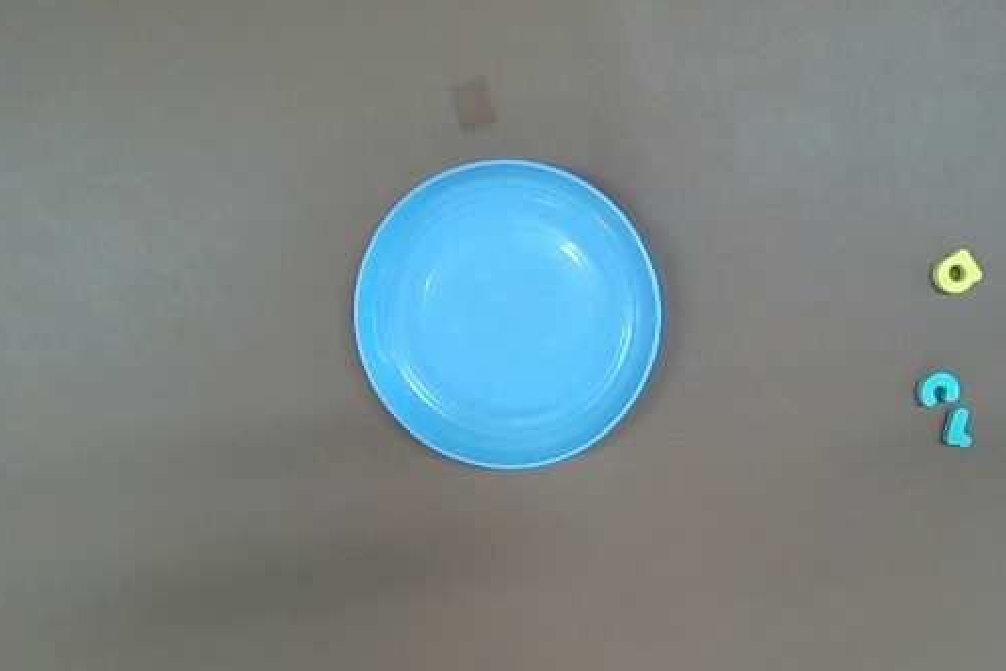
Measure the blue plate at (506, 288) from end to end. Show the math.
True span ≈ 19.8 cm
Edge pixels: (507, 160), (507, 467)
Apparent span = 467 − 160 = 307 px
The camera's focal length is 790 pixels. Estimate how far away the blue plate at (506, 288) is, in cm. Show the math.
Distance = focal length × true span ÷ apparent span = 790 × 19.8 ÷ 307 = 51.0 cm
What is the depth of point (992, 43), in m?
0.480
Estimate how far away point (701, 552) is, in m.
0.557
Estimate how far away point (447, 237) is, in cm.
50.6
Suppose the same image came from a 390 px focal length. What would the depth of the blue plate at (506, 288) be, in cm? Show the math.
Distance = focal length × true span ÷ apparent span = 390 × 19.8 ÷ 307 = 25.2 cm
